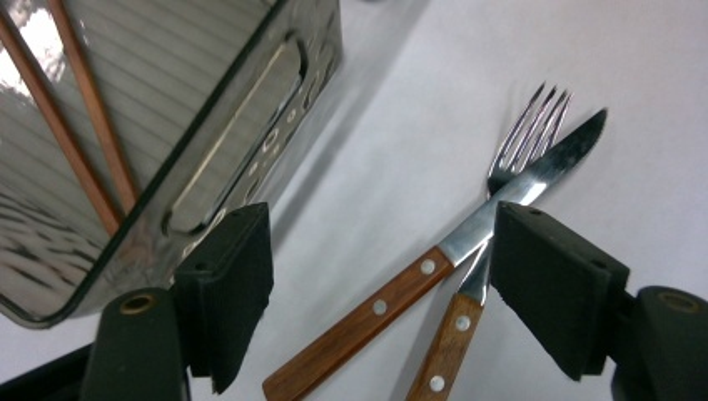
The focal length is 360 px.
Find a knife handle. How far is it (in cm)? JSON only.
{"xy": [301, 375], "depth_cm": 15.6}
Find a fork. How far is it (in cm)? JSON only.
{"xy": [531, 136], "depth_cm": 18.0}
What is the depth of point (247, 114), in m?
0.127
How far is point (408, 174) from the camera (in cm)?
17.8
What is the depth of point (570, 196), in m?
0.173
